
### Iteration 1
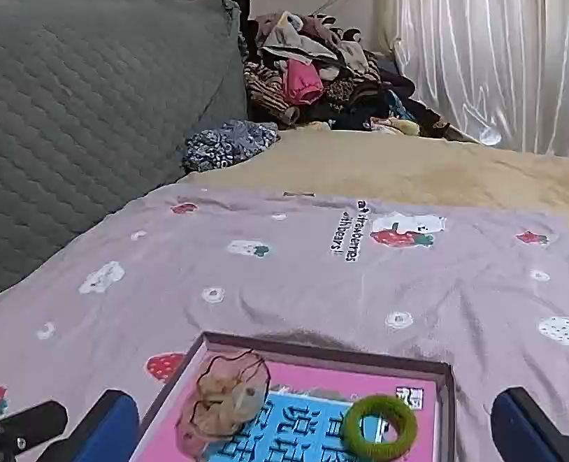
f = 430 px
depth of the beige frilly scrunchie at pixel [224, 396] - 41.3 centimetres.
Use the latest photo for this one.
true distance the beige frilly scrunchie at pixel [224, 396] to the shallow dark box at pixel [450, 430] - 23.3 centimetres.
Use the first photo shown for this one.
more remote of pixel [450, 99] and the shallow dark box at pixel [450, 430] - Pixel [450, 99].

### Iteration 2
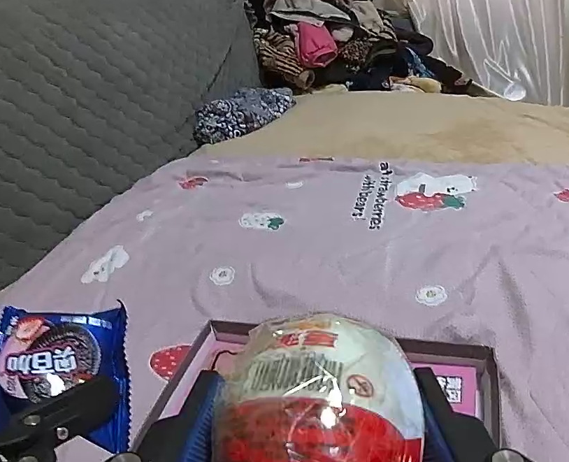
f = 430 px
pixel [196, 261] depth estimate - 62.1 centimetres.
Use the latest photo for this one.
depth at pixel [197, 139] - 127.2 centimetres.

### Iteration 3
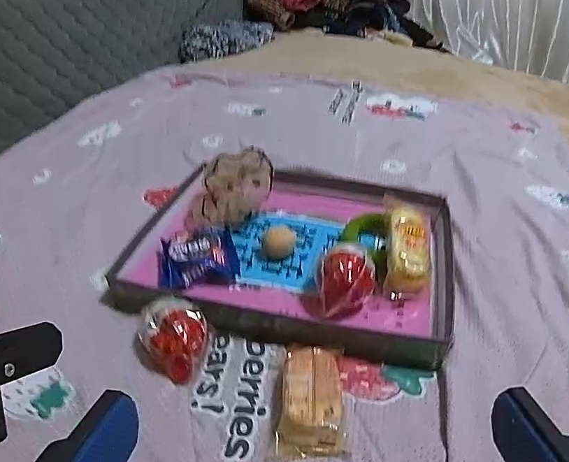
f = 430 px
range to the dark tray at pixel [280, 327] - 33.7 centimetres.
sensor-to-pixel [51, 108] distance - 83.2 centimetres.

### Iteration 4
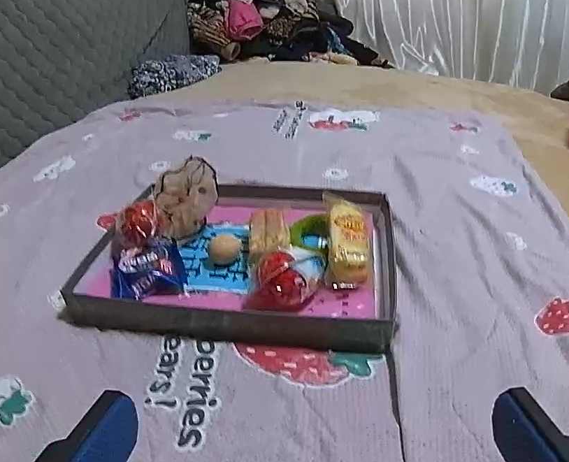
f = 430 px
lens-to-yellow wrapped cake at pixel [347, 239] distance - 40.4 centimetres.
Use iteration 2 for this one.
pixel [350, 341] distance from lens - 9.8 centimetres.
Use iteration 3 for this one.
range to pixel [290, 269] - 41.8 centimetres.
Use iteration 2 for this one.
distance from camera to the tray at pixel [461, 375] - 37.7 centimetres.
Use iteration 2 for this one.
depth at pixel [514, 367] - 36.9 centimetres.
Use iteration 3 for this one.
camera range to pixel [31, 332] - 15.1 centimetres.
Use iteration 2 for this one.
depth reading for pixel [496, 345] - 39.7 centimetres.
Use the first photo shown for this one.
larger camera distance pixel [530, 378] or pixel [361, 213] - Pixel [361, 213].
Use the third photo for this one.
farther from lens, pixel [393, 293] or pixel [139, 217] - Pixel [139, 217].
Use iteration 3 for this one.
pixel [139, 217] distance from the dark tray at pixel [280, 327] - 25.2 centimetres.
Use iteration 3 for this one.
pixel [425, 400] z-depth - 29.2 centimetres.
